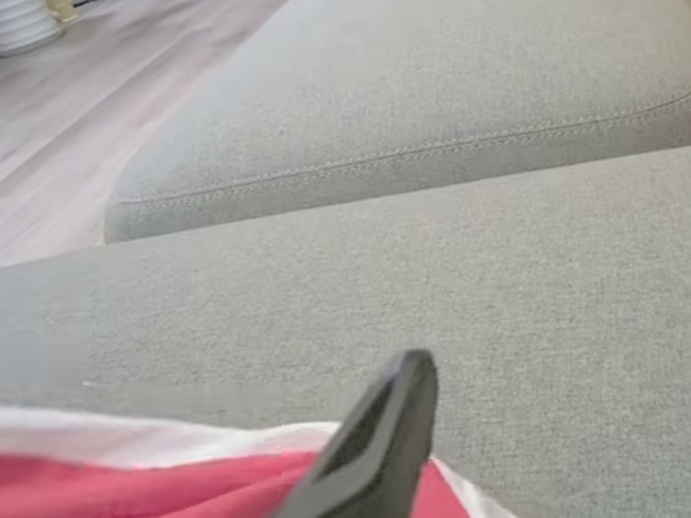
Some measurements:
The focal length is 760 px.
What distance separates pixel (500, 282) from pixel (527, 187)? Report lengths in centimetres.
10.3 centimetres.
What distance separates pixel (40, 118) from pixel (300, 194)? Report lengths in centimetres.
207.6 centimetres.
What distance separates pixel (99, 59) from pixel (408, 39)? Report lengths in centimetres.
249.4 centimetres.
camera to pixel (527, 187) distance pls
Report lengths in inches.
16.1 inches.
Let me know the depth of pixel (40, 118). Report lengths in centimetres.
253.8 centimetres.
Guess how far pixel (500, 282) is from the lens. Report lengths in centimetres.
32.3 centimetres.
